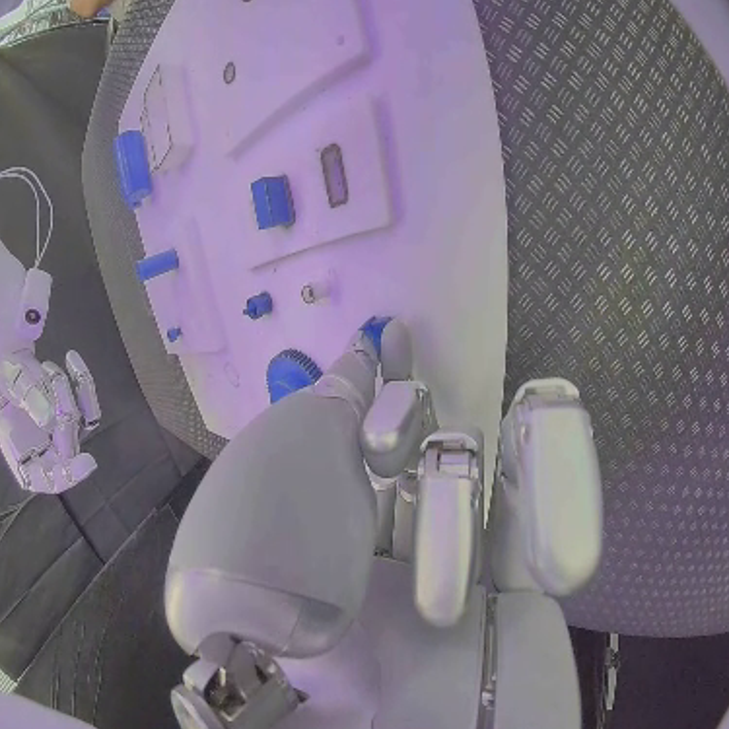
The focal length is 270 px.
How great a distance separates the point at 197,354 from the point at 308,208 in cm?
22.2

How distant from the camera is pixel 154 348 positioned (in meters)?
0.35

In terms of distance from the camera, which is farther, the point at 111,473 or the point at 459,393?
the point at 111,473

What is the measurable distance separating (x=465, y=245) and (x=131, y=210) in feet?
1.33

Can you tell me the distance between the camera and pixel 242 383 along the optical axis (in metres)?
0.25

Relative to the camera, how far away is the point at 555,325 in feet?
0.35

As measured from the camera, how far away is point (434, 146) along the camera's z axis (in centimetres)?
10.1

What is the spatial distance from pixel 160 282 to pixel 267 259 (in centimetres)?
17.9

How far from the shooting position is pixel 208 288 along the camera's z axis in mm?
209

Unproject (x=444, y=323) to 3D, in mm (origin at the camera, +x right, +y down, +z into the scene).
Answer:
(40, -17, 128)

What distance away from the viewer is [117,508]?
0.69 metres

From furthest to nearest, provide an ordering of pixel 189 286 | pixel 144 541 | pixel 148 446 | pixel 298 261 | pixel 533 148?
pixel 148 446 > pixel 144 541 > pixel 189 286 > pixel 298 261 > pixel 533 148

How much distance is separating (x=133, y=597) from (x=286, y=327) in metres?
0.95

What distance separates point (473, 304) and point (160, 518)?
3.901ft

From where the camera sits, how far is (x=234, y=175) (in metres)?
0.15

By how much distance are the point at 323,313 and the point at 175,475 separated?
1314mm

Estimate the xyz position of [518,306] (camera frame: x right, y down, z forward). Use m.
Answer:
(0.073, -0.023, 0.113)

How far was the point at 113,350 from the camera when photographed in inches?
28.62

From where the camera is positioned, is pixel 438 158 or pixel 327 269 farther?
pixel 327 269

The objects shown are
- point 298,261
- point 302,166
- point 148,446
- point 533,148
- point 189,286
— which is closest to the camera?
point 533,148

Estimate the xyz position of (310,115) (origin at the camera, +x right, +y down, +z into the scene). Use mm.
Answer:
(-27, -107, 117)

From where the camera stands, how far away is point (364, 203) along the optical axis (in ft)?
0.39
